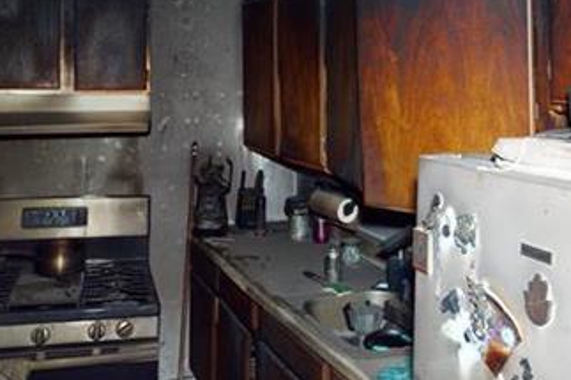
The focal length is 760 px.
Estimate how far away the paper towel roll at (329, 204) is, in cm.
361.9
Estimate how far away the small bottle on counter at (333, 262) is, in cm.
334.8
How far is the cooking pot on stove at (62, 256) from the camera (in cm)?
375.2
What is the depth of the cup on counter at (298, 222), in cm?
410.9
